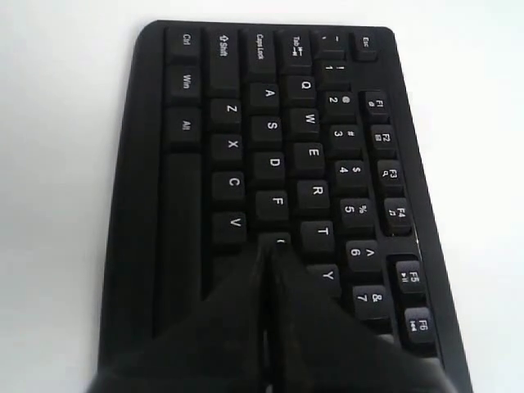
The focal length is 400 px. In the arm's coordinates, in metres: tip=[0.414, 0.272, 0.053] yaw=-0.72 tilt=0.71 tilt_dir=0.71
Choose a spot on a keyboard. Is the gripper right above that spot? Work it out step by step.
Keyboard: at (268, 134)
Where the gripper would land: (244, 302)
Offset right in the image ≈ 0.008 m
Offset up in the image ≈ 0.075 m
Image right, in the arm's axes = (cos(yaw), sin(yaw)) = (cos(-0.72), sin(-0.72)) = (0.752, -0.659)
Image up, in the arm's axes = (-sin(yaw), cos(yaw)) = (0.659, 0.752)
Move = offset right * image right + offset up * image up = 0.008 * (0.752, -0.659) + 0.075 * (0.659, 0.752) = (0.055, 0.051) m
Goal = tip + move = (0.414, 0.272) + (0.055, 0.051) = (0.469, 0.323) m
Length of the move = sqrt(0.055^2 + 0.051^2) = 0.075 m
Lined up (within 0.02 m)? 0.075 >= 0.02, so no
